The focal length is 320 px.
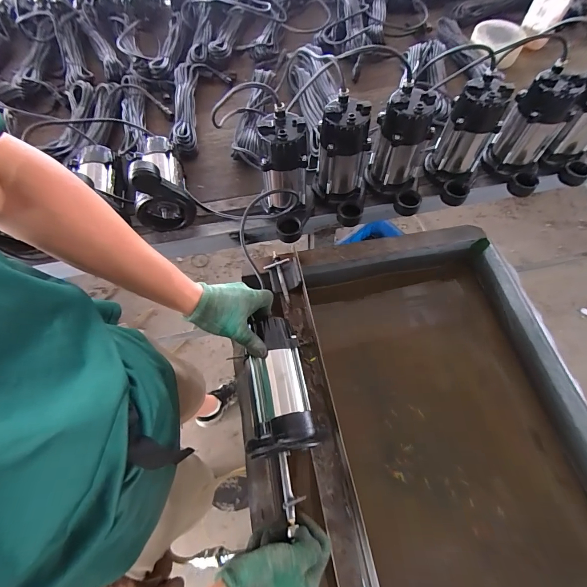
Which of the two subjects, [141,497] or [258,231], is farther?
[258,231]

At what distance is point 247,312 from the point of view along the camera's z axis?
0.471m

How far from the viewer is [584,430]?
542 mm

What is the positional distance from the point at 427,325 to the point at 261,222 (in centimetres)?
49.4

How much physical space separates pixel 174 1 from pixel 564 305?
193.0 cm

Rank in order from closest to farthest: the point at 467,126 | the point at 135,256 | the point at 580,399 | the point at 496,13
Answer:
1. the point at 135,256
2. the point at 580,399
3. the point at 467,126
4. the point at 496,13

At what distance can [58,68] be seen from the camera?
95.0 cm

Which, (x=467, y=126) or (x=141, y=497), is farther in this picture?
(x=467, y=126)

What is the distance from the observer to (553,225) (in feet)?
5.386

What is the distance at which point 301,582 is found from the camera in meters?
0.353

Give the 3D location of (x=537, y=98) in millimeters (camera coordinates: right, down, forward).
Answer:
(473, -377, 617)

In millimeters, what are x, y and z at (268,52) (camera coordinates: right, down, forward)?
(-74, -715, 945)

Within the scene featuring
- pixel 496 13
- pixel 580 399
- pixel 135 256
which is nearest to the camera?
pixel 135 256

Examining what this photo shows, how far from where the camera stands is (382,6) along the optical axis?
3.284ft

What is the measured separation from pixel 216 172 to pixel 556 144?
786 millimetres

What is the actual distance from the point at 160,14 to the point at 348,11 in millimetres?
597

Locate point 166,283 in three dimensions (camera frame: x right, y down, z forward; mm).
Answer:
(-161, -13, 405)

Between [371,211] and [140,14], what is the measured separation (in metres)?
1.020

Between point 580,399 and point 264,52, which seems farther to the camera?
point 264,52

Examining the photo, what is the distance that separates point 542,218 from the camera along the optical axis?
1.657m

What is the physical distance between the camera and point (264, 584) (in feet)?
1.117

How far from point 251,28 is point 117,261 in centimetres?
103.4

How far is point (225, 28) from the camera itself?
1029mm
